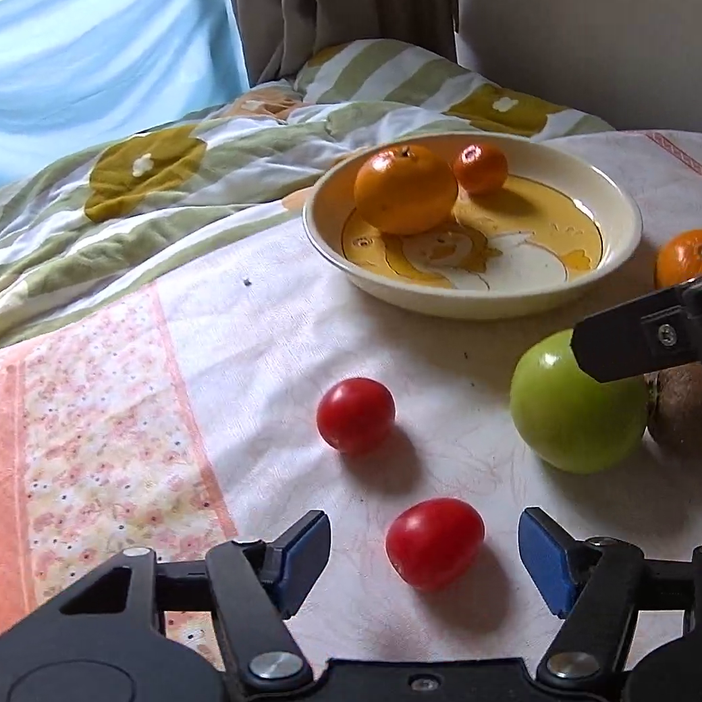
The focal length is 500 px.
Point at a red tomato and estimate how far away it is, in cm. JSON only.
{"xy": [434, 539], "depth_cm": 14.7}
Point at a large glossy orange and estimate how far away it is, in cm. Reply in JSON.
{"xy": [404, 189], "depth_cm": 26.8}
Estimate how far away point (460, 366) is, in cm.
24.3
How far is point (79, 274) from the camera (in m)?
0.615
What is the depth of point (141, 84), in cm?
103.6
